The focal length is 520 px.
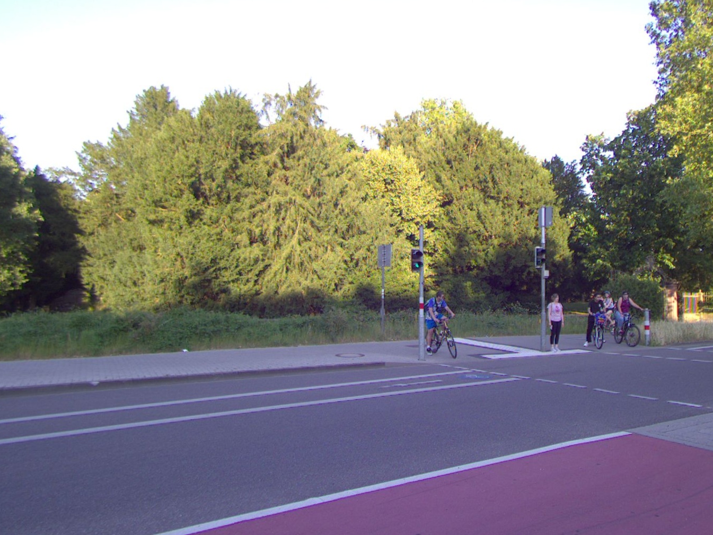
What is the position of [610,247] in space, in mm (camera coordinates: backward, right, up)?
(-45381, 22888, 1696)

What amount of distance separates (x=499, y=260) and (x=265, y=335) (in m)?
24.5

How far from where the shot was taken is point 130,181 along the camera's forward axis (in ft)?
113

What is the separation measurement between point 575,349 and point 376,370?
7234mm

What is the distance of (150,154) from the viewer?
3926 cm

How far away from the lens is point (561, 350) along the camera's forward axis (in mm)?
15098

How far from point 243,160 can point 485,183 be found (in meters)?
19.1

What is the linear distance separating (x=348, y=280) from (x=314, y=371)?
81.0ft

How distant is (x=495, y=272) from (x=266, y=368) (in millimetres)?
31903

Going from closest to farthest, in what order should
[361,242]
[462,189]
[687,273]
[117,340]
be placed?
[117,340]
[361,242]
[462,189]
[687,273]

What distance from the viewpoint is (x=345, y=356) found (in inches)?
505

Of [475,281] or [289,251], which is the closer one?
[289,251]

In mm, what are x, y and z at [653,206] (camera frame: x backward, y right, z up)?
(-48121, 28436, 5654)

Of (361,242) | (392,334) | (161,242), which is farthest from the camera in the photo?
(361,242)

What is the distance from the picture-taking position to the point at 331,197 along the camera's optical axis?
1376 inches

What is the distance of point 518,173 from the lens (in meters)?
38.8

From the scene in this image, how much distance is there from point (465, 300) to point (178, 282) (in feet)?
63.9

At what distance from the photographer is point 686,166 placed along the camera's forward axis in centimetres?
2459

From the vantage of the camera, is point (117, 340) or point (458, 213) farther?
point (458, 213)

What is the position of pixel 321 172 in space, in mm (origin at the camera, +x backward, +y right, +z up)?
(-36432, -2347, 6308)

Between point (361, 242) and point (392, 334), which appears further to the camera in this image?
point (361, 242)

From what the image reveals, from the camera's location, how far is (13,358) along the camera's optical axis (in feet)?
43.1

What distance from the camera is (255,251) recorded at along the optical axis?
34685mm
